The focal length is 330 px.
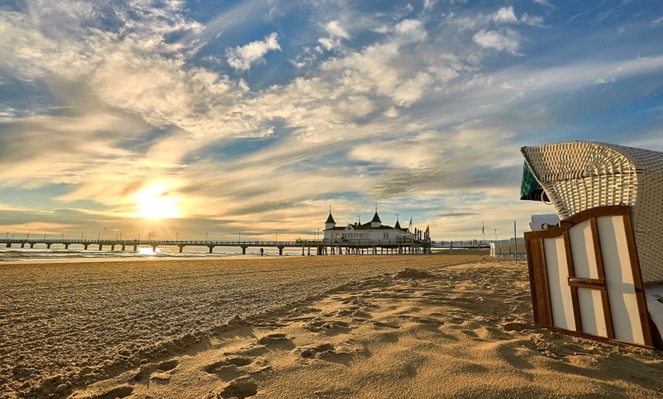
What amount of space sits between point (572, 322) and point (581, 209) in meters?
1.18

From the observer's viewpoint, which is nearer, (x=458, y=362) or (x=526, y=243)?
(x=458, y=362)

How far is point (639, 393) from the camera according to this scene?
2236mm

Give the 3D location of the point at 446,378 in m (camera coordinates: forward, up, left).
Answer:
(2.49, -1.34, -0.86)

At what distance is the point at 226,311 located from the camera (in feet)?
17.8

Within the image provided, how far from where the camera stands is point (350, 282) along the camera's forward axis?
925 centimetres

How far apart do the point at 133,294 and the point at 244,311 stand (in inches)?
149

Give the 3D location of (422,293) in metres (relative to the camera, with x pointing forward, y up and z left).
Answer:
(6.43, -1.82, -1.76)

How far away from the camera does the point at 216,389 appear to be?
248 cm

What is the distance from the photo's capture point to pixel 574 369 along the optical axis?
8.54 ft

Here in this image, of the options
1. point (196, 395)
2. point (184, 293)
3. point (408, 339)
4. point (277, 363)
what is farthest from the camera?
point (184, 293)

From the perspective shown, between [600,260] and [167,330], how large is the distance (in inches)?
192

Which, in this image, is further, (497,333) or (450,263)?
(450,263)

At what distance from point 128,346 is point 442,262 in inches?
833

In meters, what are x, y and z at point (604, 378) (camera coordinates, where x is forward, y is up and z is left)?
(2.46, -1.32, -2.02)

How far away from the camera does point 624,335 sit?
3.01 m

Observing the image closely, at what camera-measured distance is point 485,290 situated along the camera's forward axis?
6.90m

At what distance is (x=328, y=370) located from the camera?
2730mm

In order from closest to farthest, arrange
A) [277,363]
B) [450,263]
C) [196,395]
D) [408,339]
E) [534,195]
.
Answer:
[196,395] < [277,363] < [408,339] < [534,195] < [450,263]

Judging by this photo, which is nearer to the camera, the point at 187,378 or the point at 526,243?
the point at 187,378

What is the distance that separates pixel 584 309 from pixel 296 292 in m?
5.46

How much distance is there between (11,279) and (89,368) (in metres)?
11.3

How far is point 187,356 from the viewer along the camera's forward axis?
3260mm
